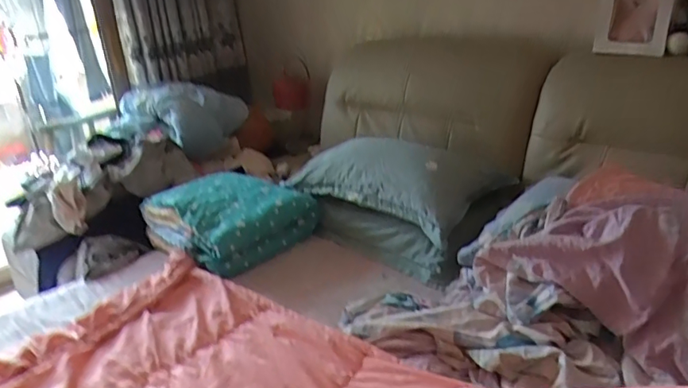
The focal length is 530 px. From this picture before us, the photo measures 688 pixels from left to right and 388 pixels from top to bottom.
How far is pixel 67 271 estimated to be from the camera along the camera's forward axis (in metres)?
1.681

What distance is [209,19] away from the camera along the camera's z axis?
2.656 m

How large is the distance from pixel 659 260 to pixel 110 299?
1.243 metres

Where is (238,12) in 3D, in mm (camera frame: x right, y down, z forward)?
(-542, -935, 2717)

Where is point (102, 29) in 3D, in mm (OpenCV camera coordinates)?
(-1151, -784, 2508)

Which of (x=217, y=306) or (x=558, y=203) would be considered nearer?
(x=558, y=203)

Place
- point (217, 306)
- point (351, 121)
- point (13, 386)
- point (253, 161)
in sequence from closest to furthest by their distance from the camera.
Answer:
point (13, 386), point (217, 306), point (351, 121), point (253, 161)

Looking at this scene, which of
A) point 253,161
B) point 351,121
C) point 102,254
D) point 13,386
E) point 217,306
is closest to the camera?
point 13,386

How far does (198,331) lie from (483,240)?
71.5 centimetres

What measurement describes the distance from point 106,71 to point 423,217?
6.420 feet

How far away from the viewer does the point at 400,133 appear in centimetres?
198.3

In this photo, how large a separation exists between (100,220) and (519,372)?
4.730 ft

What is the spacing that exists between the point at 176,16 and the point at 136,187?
1045 millimetres

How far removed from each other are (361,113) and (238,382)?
47.18 inches

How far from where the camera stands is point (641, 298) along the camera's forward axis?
0.989 metres

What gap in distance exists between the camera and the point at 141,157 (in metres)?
1.904

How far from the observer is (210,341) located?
123.4 cm

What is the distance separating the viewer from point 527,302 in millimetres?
1129

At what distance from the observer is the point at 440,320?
3.954 feet

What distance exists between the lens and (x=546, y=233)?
113.4 centimetres

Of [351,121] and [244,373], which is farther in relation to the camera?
[351,121]

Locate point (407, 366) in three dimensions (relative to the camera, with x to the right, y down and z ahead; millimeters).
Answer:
(131, 353, 1081)

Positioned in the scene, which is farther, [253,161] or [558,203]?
[253,161]
